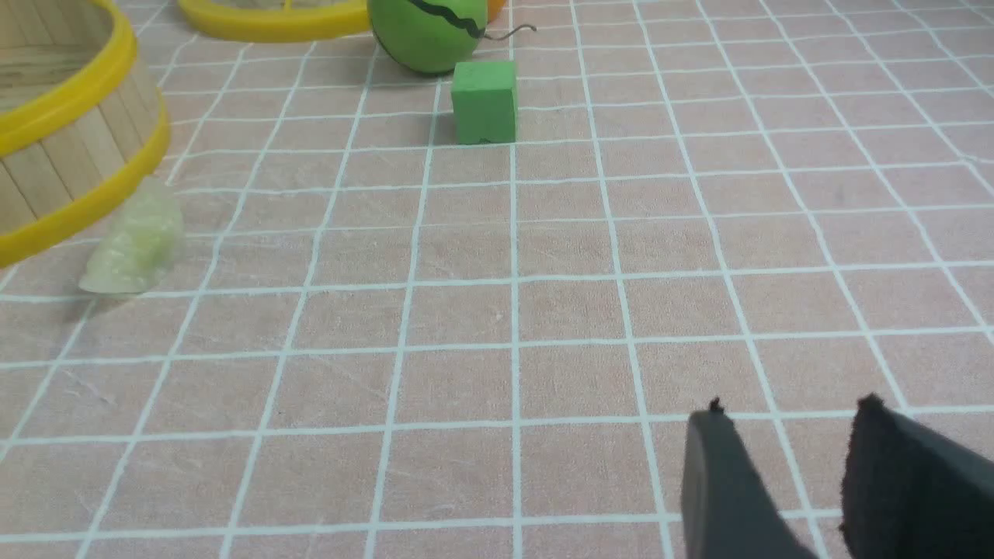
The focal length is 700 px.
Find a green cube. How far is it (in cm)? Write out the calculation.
Pixel: (484, 84)
Endpoints: (482, 60), (486, 142)
Size in pixels = √((486 − 482)² + (142 − 60)²) = 82 px
Real size ≈ 4.7 cm
Depth = focal length × real size ÷ size in pixels = 700 × 4.7 ÷ 82 = 40.1 cm
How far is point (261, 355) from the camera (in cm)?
30.9
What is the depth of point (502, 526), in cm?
24.7
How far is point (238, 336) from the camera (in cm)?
31.8
